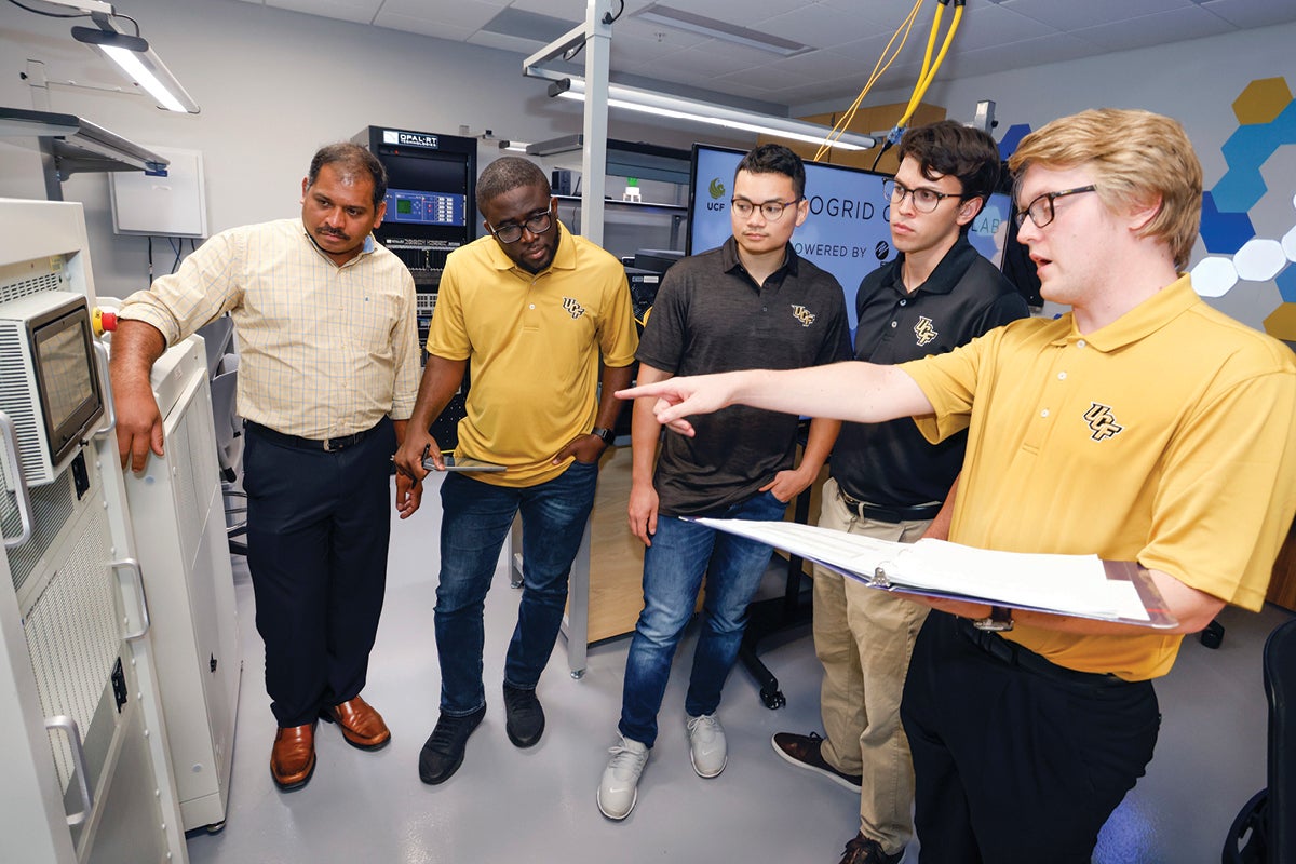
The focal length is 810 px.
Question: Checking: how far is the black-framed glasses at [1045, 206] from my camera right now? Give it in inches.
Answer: 41.5 in

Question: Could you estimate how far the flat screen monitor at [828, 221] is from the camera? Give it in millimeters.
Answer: 2580 mm

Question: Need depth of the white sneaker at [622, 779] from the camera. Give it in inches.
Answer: 69.5 in

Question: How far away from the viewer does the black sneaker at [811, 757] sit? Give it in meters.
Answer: 1.909 m

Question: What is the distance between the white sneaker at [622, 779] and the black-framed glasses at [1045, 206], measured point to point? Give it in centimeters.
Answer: 139.7 cm

